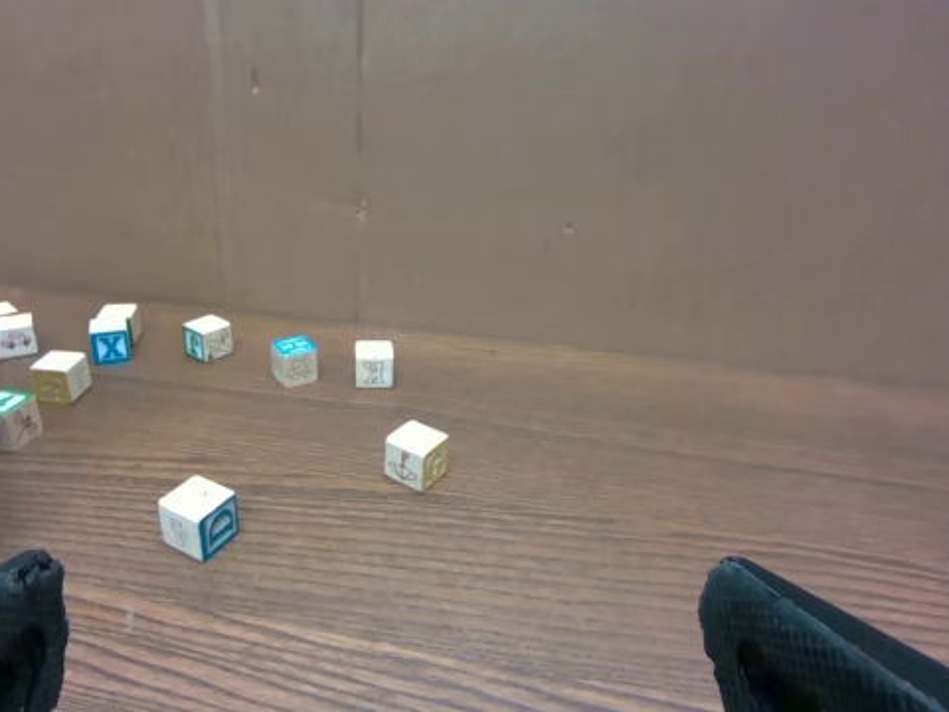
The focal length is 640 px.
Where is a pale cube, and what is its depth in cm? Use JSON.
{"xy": [198, 517], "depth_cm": 33.8}
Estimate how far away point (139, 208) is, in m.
0.660
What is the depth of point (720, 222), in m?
0.546
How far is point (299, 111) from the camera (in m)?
0.581
